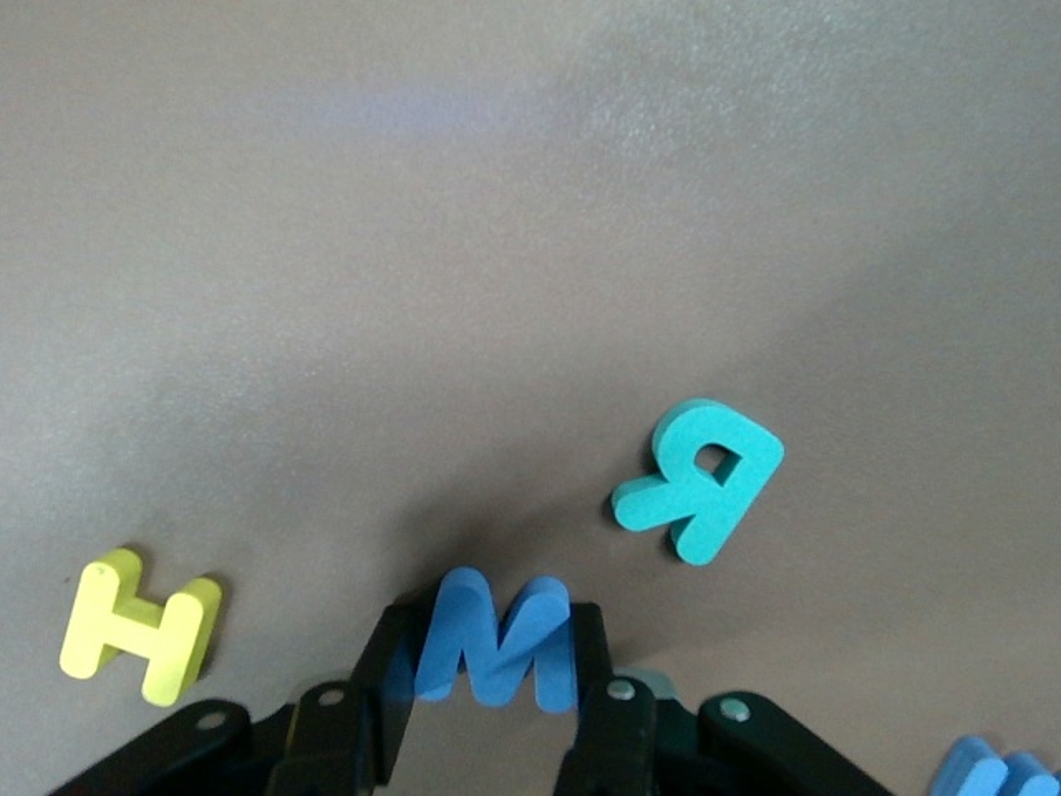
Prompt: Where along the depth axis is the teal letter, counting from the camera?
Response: About 14 centimeters from the camera.

